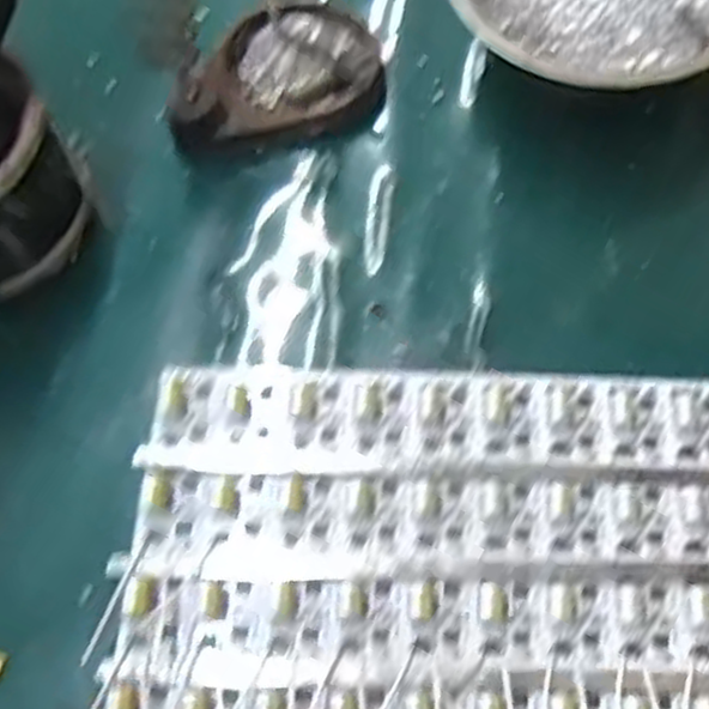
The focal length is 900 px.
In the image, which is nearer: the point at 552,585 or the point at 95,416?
the point at 552,585

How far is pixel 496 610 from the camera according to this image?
277 mm

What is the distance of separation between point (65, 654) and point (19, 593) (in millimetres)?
27

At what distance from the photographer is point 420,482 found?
0.988ft

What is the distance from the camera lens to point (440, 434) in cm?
31.4

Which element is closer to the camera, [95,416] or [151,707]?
[151,707]

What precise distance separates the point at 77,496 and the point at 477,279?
164 mm

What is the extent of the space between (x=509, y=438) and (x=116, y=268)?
0.544ft

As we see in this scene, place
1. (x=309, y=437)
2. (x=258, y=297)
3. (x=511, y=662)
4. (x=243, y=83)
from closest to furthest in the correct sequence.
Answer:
(x=511, y=662) < (x=309, y=437) < (x=258, y=297) < (x=243, y=83)

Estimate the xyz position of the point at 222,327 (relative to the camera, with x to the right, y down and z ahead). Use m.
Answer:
(-0.047, -0.007, 0.349)

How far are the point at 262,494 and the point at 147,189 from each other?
139 millimetres

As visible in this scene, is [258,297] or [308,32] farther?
[308,32]

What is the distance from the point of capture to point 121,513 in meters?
0.323

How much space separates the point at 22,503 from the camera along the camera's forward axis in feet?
1.075

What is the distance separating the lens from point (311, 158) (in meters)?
0.380

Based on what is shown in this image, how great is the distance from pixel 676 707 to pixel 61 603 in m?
0.201

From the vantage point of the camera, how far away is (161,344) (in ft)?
1.167

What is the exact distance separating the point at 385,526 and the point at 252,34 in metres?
0.228

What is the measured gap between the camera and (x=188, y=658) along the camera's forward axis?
28.7 cm

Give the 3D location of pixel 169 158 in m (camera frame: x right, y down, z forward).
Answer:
(-0.070, -0.073, 0.388)

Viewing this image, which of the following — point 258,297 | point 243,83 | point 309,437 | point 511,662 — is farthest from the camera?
point 243,83

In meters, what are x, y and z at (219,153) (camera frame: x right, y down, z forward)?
(-0.050, -0.076, 0.387)

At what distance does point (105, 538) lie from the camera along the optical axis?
0.317m
